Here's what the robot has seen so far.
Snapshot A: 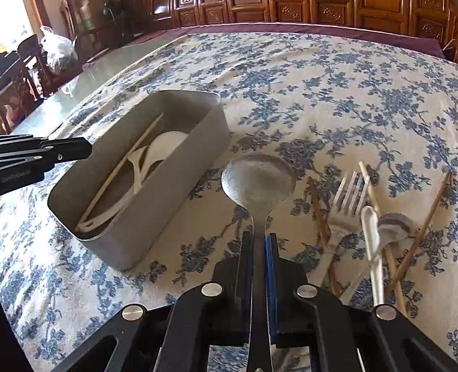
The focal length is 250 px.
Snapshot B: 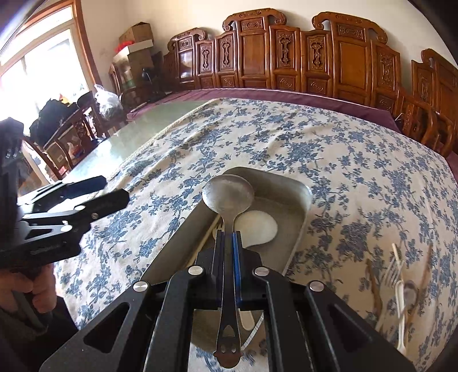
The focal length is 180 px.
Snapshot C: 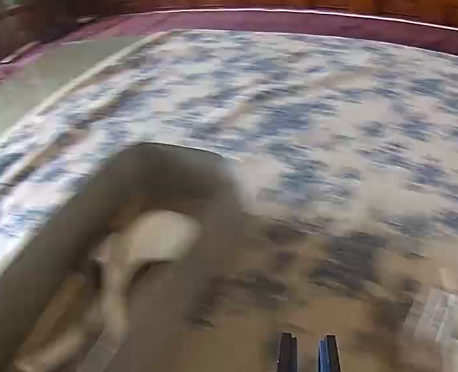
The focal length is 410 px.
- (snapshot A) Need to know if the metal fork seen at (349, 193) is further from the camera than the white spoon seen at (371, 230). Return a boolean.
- True
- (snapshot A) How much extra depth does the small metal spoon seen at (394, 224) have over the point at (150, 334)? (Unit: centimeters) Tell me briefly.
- Approximately 11.2 cm.
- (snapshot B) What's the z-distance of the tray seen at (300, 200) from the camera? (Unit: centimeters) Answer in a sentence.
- The tray seen at (300, 200) sits about 21.7 cm away.
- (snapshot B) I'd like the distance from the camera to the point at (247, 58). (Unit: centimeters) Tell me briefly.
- About 103.9 cm.
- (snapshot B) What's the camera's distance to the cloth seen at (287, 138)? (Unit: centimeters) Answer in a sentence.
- I'd say 37.6 cm.
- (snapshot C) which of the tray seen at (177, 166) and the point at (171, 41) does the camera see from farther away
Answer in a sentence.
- The farther one is the point at (171, 41).
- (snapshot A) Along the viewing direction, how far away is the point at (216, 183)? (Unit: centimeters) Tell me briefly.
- 25.8 cm, roughly.
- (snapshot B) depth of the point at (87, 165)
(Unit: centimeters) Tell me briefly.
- 52.7 cm from the camera.
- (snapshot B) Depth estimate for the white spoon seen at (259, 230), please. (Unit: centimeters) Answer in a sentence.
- It's about 20.8 cm away.
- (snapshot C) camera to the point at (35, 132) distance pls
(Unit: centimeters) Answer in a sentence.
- It's 55.2 cm away.
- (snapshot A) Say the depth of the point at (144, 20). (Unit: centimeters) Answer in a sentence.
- I'd estimate 160.7 cm.
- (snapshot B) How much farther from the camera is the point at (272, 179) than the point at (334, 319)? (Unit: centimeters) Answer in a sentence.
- Depth difference is 18.1 cm.
